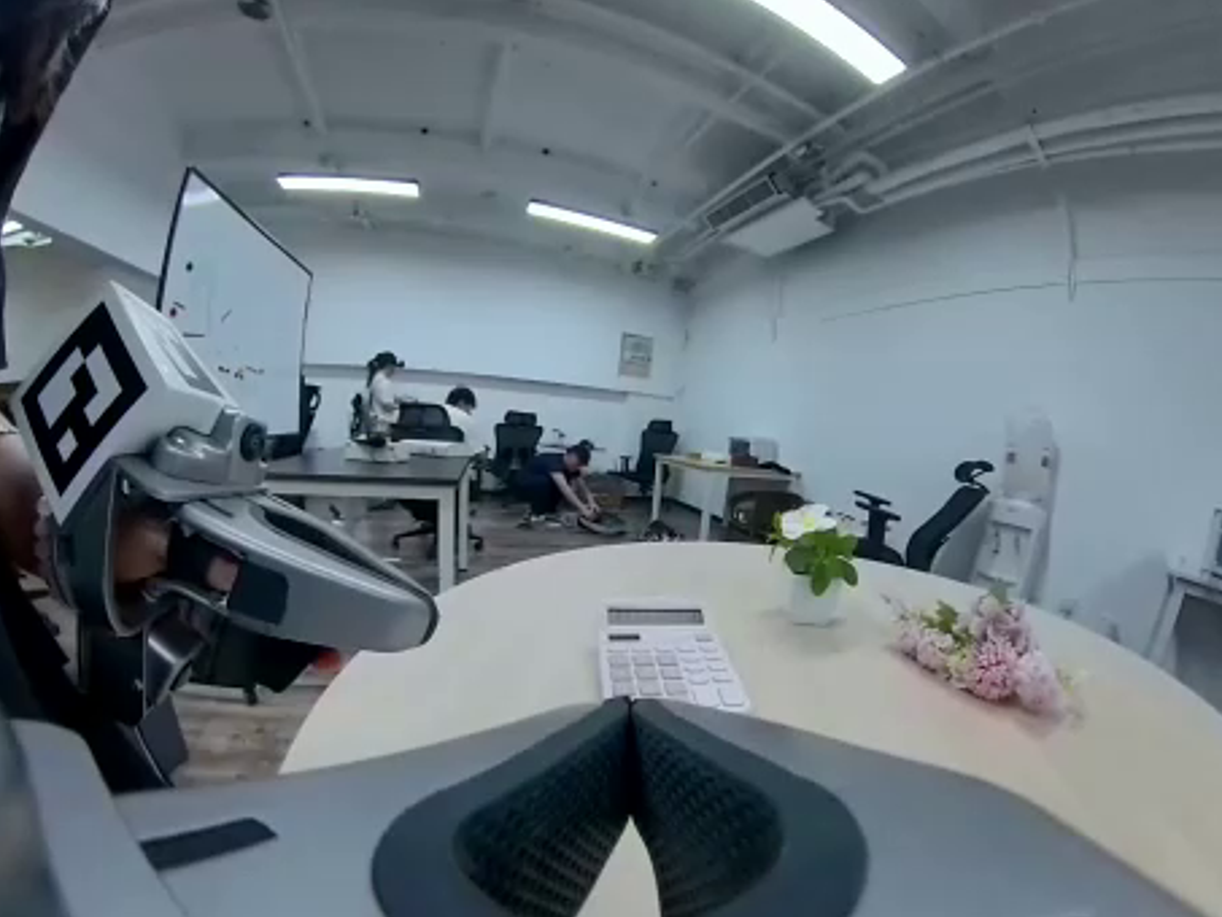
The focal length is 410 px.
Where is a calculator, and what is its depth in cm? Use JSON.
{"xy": [667, 659], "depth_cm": 35.7}
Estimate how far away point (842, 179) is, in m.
2.375
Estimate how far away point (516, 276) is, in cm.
441.8
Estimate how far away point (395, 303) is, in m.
3.950
